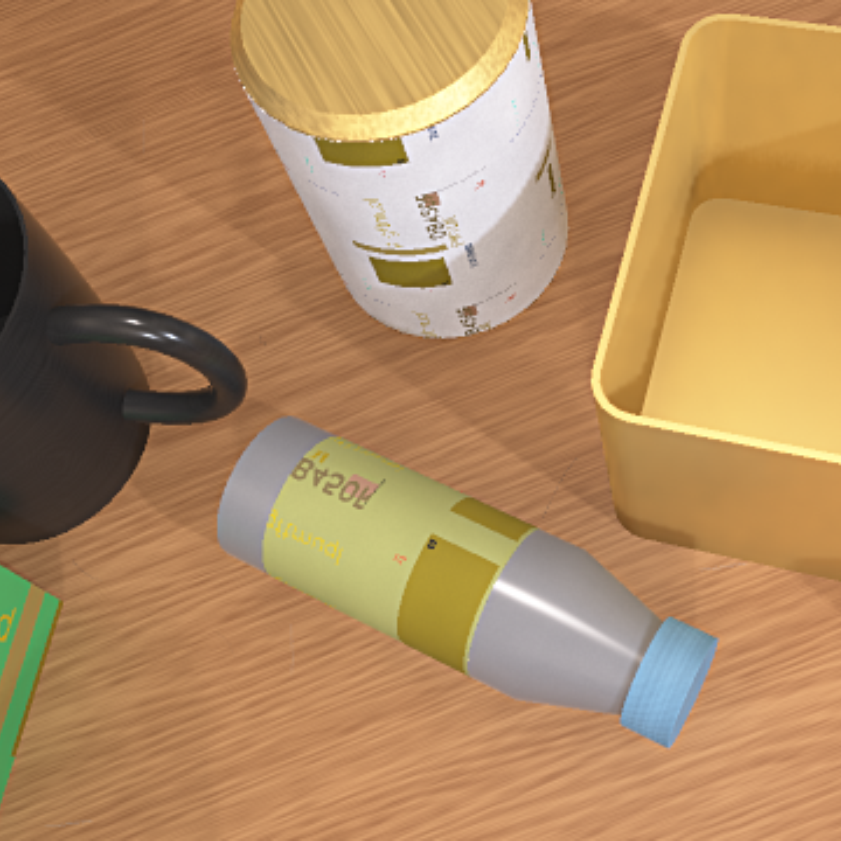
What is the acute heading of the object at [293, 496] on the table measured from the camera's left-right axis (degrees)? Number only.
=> 30
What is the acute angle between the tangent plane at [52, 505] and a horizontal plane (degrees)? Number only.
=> 84
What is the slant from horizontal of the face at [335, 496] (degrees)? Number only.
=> 5
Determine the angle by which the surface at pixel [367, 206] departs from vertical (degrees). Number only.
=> 0
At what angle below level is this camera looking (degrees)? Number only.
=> 64
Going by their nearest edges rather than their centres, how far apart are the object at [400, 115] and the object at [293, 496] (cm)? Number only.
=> 4.3
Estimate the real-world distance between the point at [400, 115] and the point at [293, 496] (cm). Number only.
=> 10.3
